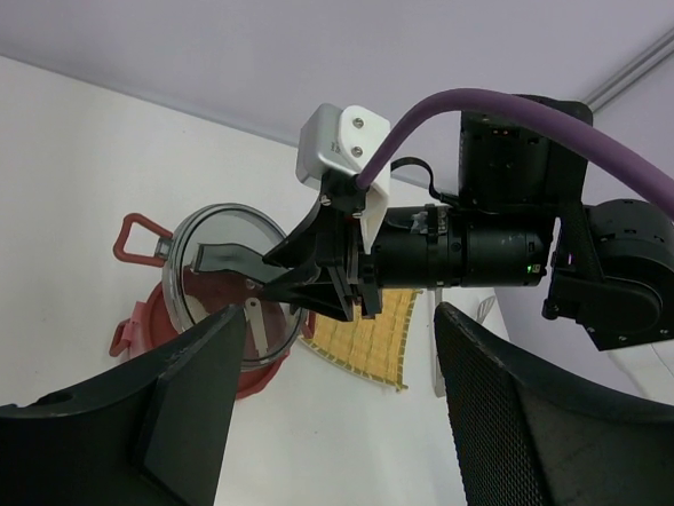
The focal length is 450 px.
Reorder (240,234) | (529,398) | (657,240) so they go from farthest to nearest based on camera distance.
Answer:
(240,234)
(657,240)
(529,398)

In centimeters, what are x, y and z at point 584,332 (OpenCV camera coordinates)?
(47.5, 15.3, 85.5)

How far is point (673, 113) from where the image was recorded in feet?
2.572

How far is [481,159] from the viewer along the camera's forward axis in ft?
0.827

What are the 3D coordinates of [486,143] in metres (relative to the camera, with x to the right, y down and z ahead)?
(0.082, -0.060, 0.244)

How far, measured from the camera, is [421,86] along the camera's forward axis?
0.823 metres

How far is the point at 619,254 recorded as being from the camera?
0.797 ft

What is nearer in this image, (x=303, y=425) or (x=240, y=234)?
(x=240, y=234)

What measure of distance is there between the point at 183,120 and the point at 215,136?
0.059 m

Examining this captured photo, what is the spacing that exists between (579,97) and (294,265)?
2.696 ft

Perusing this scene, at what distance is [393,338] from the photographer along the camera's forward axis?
76.4 cm

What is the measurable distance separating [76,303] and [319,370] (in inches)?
13.36

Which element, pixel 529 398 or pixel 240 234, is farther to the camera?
pixel 240 234

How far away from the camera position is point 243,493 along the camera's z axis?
1.741ft

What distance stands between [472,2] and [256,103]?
390 mm

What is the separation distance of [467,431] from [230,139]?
768 mm

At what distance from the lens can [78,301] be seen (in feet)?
1.770

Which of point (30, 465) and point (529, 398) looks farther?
point (529, 398)

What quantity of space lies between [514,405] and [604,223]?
0.756 ft

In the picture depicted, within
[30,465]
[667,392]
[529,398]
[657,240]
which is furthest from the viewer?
[667,392]

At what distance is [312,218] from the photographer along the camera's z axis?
1.027 ft

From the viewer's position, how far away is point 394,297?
81.3cm

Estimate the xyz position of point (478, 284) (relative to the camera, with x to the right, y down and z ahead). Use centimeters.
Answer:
(9.3, 2.1, 29.4)
